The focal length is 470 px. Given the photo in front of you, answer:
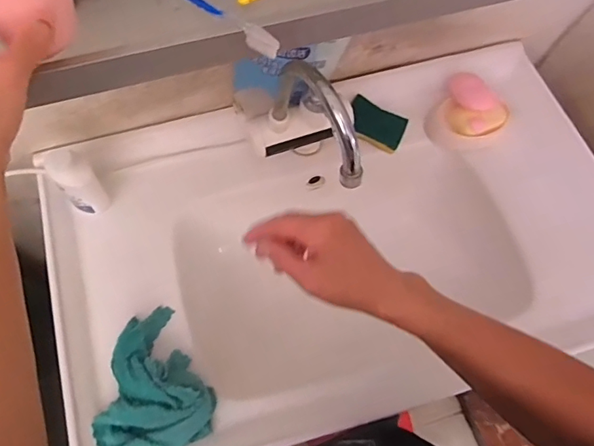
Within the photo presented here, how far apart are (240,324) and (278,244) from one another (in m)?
0.357

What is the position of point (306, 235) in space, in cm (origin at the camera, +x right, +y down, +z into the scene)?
(0.6, 0.9, 41.2)

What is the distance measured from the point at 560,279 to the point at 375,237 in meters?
0.253

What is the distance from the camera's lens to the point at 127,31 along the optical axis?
1.438ft

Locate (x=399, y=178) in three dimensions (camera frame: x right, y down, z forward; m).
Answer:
(0.156, -0.071, 0.749)

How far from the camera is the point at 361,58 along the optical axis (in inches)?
28.30

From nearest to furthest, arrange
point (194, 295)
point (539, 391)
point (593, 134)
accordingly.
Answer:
point (539, 391) → point (194, 295) → point (593, 134)

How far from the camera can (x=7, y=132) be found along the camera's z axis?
0.938ft

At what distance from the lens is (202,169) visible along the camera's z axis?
2.293 feet

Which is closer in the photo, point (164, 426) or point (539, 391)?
point (539, 391)

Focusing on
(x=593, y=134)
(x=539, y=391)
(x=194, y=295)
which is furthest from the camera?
(x=593, y=134)

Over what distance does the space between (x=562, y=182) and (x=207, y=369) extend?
591 mm

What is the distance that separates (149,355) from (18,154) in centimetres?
35.5

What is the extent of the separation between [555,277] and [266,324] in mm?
417

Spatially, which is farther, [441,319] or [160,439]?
[160,439]

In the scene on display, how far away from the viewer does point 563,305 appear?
700 millimetres

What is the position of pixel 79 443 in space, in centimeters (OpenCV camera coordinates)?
(-25.6, 25.6, 55.0)

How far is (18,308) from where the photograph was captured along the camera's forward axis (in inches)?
11.96

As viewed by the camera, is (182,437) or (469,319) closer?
(469,319)

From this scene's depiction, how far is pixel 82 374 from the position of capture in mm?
581

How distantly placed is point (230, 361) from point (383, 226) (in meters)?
0.315

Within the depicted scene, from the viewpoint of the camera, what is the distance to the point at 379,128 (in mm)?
749

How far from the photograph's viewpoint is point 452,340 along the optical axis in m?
0.401
